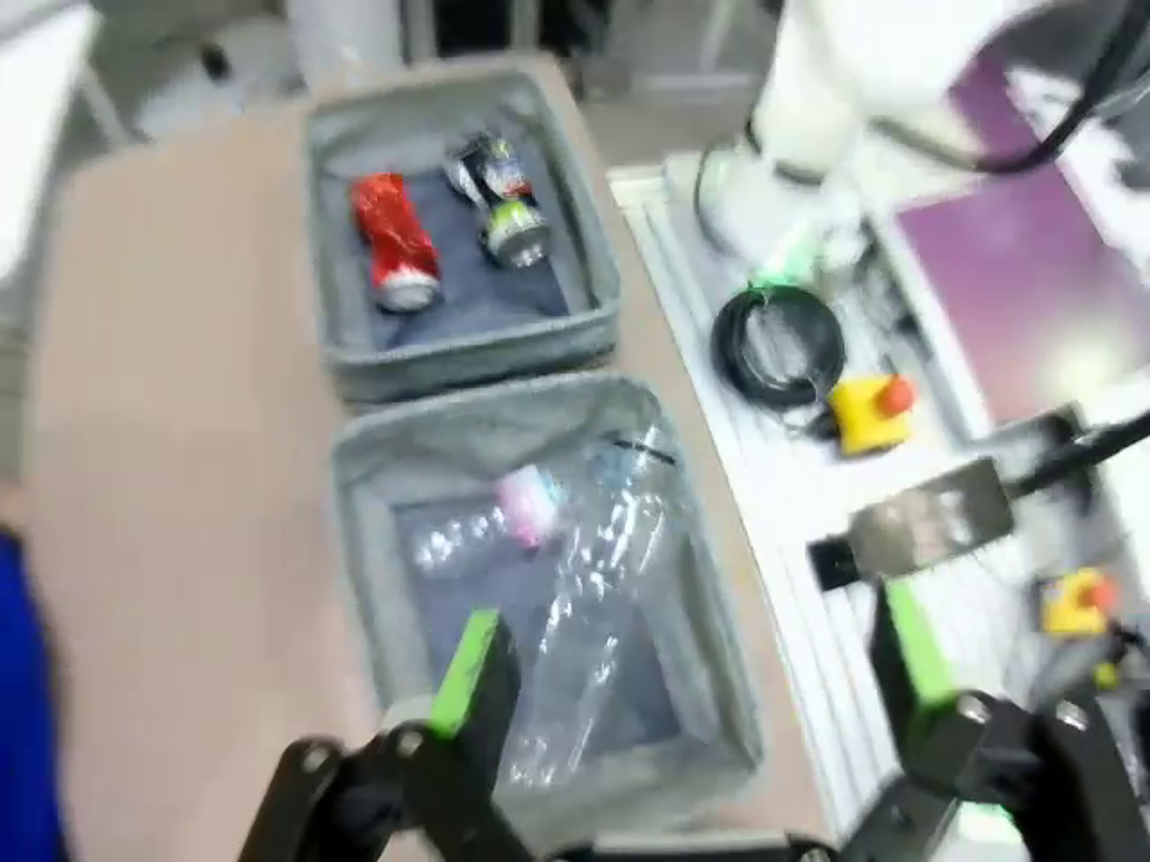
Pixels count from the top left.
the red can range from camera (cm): 49
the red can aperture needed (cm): 5
